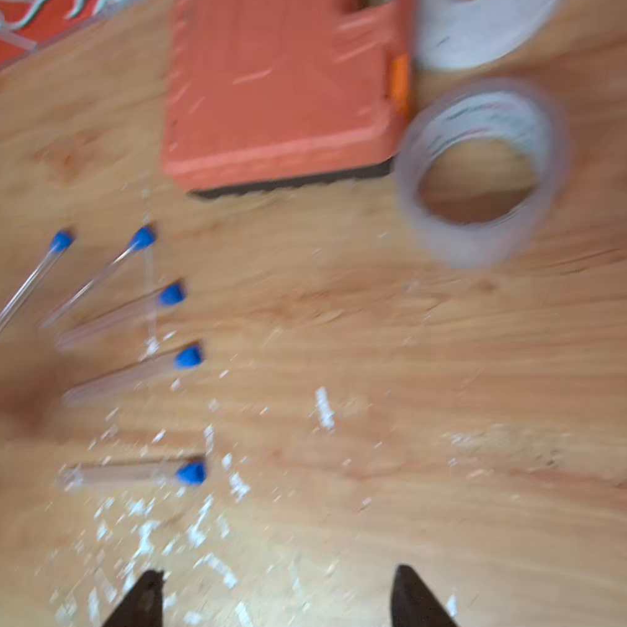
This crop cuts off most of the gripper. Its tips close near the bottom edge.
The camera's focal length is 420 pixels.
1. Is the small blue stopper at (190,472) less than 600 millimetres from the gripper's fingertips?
Yes
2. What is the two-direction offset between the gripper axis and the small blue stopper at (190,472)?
75 millimetres left, 145 millimetres down
